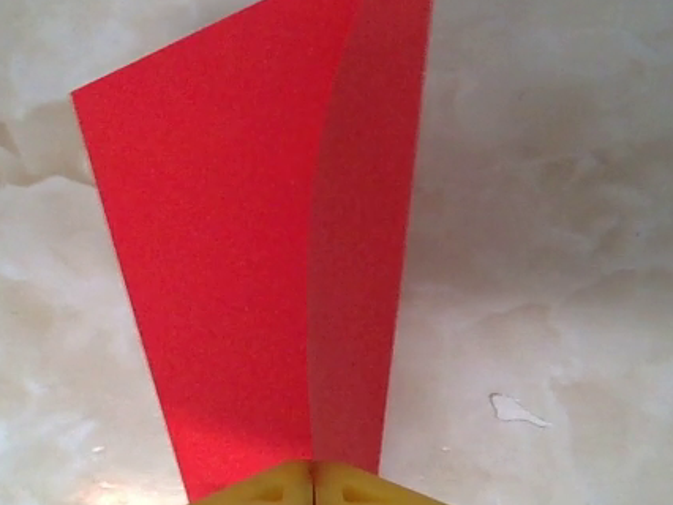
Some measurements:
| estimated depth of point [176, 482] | 7 inches |
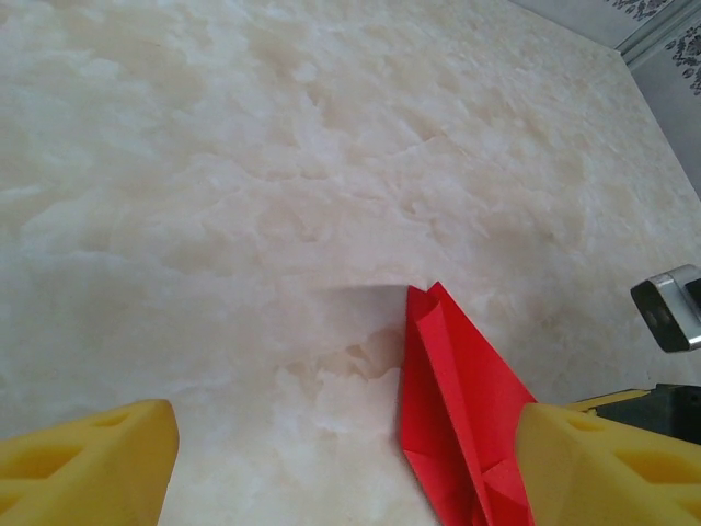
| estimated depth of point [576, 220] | 16 inches |
